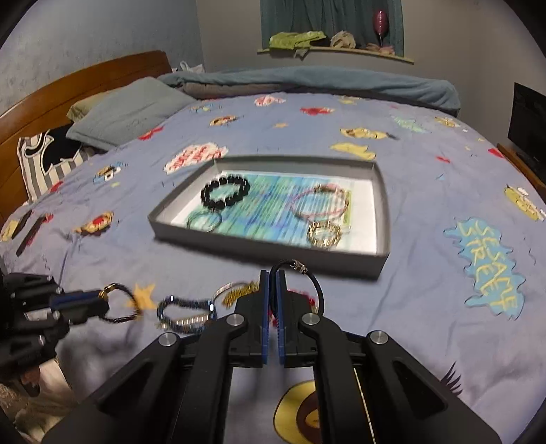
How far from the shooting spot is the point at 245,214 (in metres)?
0.293

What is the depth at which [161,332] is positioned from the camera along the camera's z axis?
175 millimetres

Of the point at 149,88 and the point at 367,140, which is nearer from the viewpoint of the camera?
the point at 367,140

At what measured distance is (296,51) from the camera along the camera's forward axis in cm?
166.6

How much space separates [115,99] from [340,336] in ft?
4.225

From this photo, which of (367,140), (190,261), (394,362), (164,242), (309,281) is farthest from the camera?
(367,140)

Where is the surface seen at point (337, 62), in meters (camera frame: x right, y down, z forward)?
(0.651, -1.603, 1.673)

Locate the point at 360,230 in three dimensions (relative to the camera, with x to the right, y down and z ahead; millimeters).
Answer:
(102, 10, 240)

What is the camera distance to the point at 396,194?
287mm

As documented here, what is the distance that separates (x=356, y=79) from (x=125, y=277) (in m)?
1.231

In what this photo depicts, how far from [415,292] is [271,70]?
4.126ft

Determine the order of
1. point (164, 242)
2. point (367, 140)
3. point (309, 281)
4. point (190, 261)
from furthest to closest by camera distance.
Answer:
point (367, 140) → point (164, 242) → point (190, 261) → point (309, 281)

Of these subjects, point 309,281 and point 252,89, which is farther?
point 252,89

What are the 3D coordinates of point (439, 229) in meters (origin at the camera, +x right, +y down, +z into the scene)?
(0.220, 0.009, 0.222)

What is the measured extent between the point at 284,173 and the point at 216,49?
243.4 cm

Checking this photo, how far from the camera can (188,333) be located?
0.560ft

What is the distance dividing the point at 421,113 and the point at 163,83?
143.3 cm

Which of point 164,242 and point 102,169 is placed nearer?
point 164,242

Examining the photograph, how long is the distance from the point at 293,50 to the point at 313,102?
4.952 feet

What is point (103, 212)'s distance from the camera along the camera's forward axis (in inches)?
14.22

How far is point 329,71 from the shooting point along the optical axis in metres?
0.934

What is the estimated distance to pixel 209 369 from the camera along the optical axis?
0.053 meters

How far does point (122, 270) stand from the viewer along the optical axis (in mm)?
235
